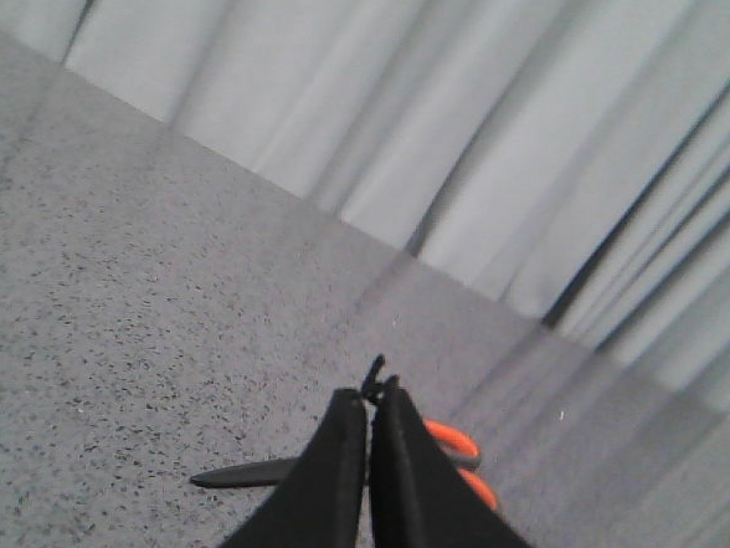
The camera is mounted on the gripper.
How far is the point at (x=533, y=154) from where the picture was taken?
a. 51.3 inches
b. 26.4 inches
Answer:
b.
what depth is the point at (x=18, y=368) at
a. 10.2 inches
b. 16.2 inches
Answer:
a.
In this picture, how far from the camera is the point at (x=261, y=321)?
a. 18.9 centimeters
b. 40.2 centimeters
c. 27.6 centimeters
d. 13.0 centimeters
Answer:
b.
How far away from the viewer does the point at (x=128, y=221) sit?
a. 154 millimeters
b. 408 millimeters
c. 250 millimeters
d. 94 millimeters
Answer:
b.
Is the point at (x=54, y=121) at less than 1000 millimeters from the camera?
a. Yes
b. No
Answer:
a.
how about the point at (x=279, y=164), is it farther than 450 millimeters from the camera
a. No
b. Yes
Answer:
b.
